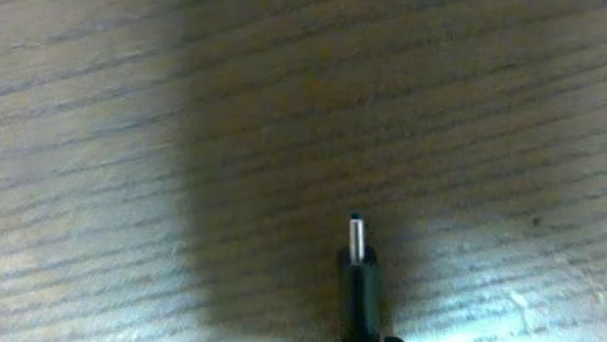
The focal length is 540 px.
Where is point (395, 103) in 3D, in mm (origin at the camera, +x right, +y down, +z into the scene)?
(16, -11, 91)

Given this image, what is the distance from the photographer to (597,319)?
9.5 cm

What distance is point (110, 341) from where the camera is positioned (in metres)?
0.11

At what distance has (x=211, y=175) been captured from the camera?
0.10 m

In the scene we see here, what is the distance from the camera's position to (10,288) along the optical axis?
10.5 centimetres

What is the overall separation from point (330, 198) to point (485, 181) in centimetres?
2.7

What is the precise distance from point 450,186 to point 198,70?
4.8 cm

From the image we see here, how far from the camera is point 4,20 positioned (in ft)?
0.31

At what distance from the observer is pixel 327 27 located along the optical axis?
9.0 cm

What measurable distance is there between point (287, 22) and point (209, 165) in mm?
28

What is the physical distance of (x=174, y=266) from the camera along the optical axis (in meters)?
0.10

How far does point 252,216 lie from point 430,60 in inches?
1.62

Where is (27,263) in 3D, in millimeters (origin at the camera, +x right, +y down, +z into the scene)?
(-52, 17, 104)

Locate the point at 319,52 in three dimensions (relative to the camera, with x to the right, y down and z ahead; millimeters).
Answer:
(3, -20, 91)

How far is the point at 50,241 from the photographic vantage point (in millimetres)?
103

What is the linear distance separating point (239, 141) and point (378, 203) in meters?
0.03

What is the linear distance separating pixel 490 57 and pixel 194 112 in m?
0.05

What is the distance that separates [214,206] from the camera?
0.10 metres
